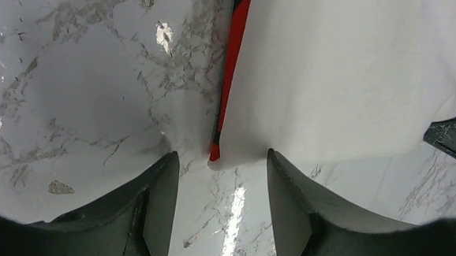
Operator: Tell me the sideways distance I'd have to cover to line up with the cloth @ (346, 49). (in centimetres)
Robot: 6.3 cm to the right.
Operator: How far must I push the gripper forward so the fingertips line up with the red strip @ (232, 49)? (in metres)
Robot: Roughly 0.034 m.
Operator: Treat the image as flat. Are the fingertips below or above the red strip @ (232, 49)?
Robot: Below.
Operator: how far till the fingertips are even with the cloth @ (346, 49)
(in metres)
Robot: Roughly 0.045 m.
